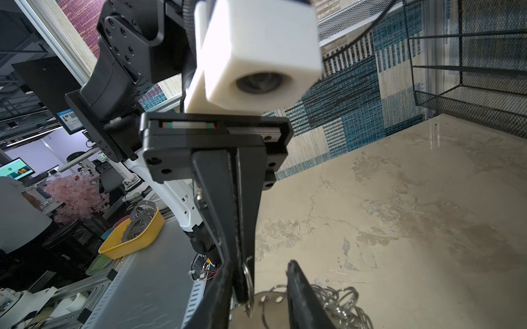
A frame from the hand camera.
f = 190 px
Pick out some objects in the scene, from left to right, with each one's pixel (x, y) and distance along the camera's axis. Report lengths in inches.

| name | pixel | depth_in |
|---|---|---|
| yellow plastic tray | [112, 247] | 28.4 |
| round metal plate | [137, 226] | 31.3 |

